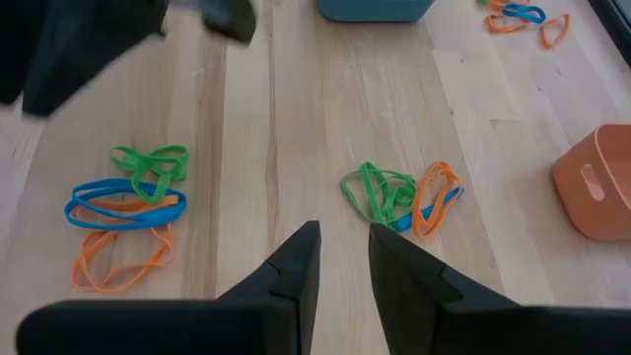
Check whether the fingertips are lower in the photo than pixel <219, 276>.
No.

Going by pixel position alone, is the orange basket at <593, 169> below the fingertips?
No.

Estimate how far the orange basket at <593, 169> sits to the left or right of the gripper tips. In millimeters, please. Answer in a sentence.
Lining my fingers up with the orange basket at <593, 169> takes a sideways move of 232 millimeters to the right.

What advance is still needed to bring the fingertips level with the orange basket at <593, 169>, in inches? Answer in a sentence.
To be level with the orange basket at <593, 169>, the gripper must still advance 6.6 inches.

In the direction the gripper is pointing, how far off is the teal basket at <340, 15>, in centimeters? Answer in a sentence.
To be level with the teal basket at <340, 15>, the gripper must still advance 29.8 centimeters.

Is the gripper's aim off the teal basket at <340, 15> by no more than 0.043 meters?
No.

